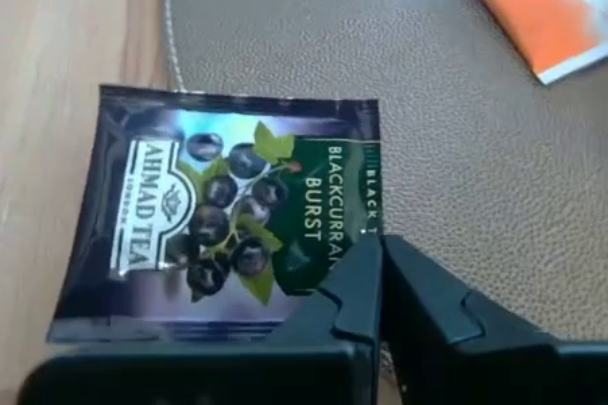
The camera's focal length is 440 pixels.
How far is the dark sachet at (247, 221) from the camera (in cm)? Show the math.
Real size ≈ 7.2 cm
Edge pixels: (81, 213), (380, 229)
Size in pixels = sqrt((380 - 81)^2 + (229 - 213)^2) = 299 px
Depth = focal length * real size / size in pixels = 440 * 7.2 / 299 = 10.6 cm
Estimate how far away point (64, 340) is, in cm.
9.4
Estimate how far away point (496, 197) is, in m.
0.115
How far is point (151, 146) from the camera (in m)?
0.110
